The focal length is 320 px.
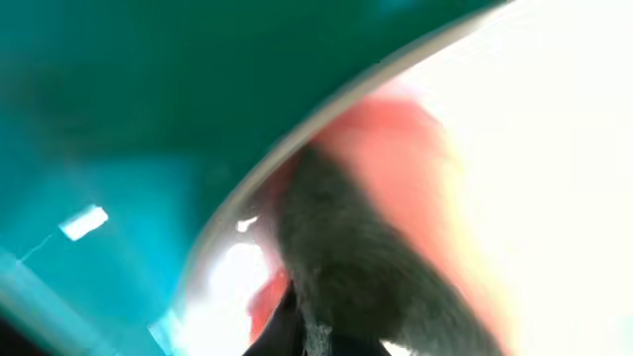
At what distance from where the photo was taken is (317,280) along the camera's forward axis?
0.084 meters

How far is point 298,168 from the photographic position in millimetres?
90

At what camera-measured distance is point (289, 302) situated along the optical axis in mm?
76

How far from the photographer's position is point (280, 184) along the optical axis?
9.2 centimetres

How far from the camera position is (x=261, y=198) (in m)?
0.093

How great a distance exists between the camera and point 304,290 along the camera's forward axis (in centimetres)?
8.1

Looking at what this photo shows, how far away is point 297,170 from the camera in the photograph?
3.56 inches
